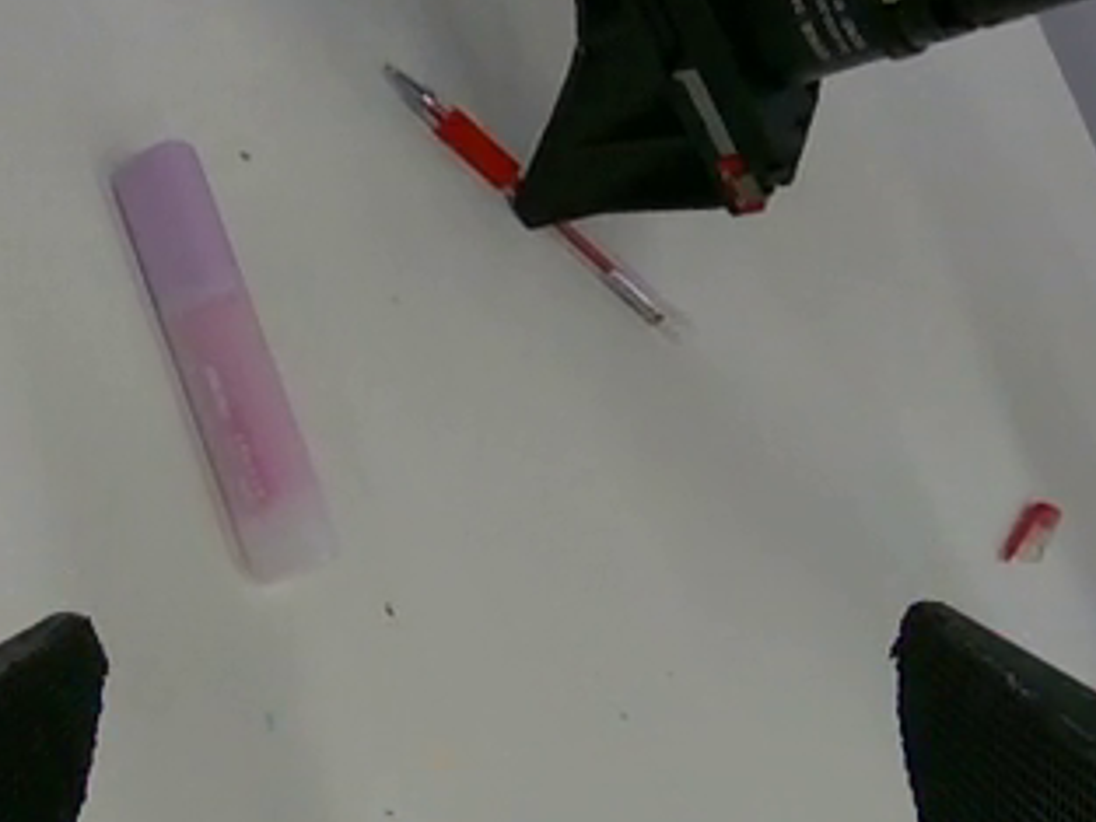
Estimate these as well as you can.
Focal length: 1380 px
**Loading items starting from the right side of the image, is the pink pen @ (x=215, y=362) loaded before or after the red cap @ (x=1034, y=533)?
Options: after | before**
after

**If this photo were rotated a quarter turn clockwise, would the red cap @ (x=1034, y=533) end up below or above the pink pen @ (x=215, y=362)?
Options: below | above**
below

**If pixel rows were numbered from the bottom of the photo upward, which of the pink pen @ (x=215, y=362) or the red cap @ (x=1034, y=533) would sit on a lower-numbered row?
Options: the red cap | the pink pen**
the red cap

